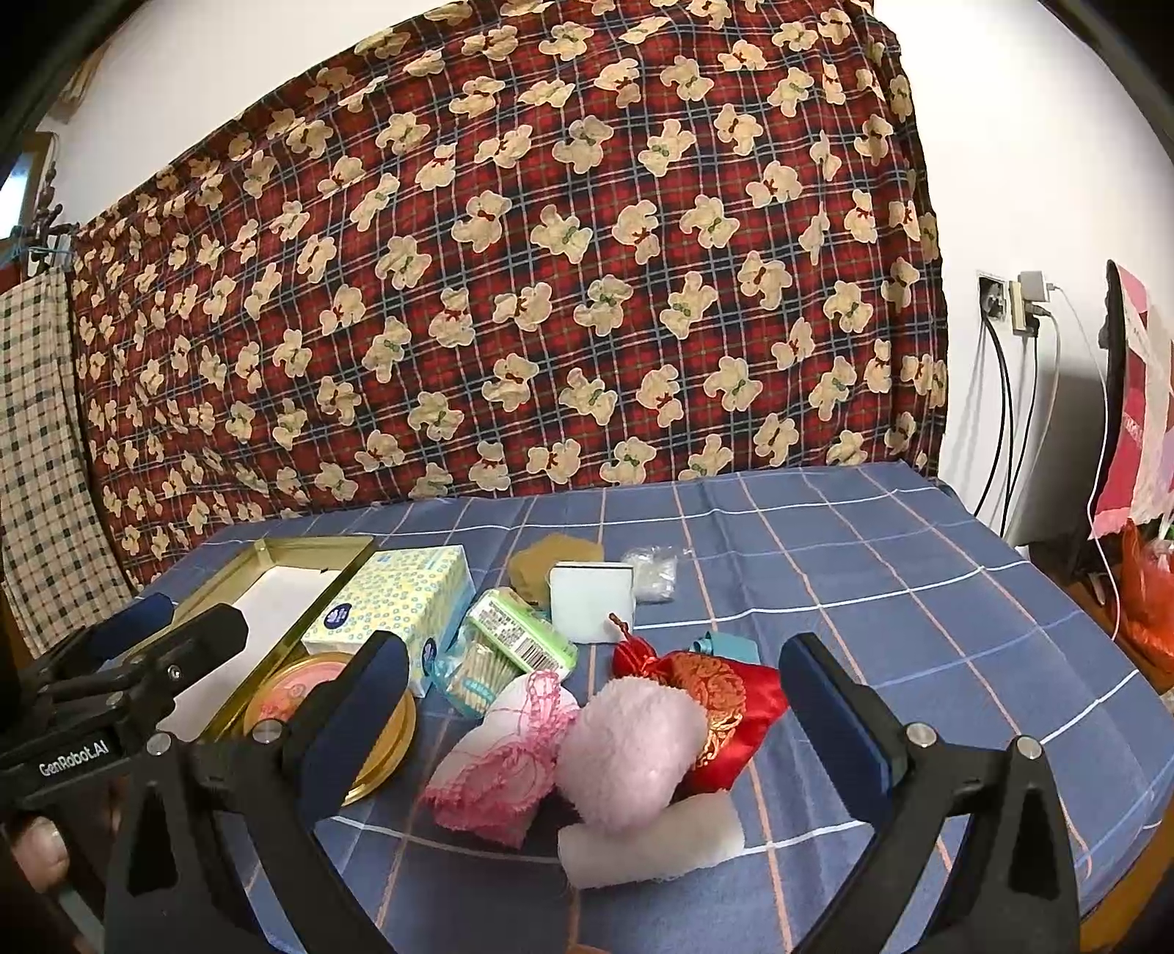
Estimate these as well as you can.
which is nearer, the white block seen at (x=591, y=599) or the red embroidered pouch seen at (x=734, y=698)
the red embroidered pouch
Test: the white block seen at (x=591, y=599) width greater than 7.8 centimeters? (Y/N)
N
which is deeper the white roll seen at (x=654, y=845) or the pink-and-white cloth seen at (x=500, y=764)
the pink-and-white cloth
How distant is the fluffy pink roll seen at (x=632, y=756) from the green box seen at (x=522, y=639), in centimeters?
11.4 centimeters
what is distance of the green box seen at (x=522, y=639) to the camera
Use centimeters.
25.4 centimeters
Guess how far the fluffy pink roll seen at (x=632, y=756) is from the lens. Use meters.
0.158 meters
